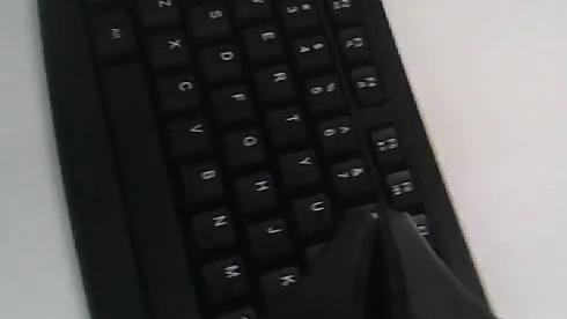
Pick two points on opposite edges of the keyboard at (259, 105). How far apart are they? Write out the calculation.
True span ≈ 14.5 cm
Endpoints: (61, 169), (401, 60)
Span in pixels = √((401 − 61)² + (169 − 60)²) = 357 px
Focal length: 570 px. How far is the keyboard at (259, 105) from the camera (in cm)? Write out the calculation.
Distance from the camera = focal length × true span ÷ span in pixels = 570 × 14.5 ÷ 357 = 23.2 cm
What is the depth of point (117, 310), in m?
0.211
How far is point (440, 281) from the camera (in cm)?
8.6
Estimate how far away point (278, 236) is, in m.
0.222
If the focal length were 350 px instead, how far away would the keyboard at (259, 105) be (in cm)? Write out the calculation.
Distance from the camera = focal length × true span ÷ span in pixels = 350 × 14.5 ÷ 357 = 14.2 cm
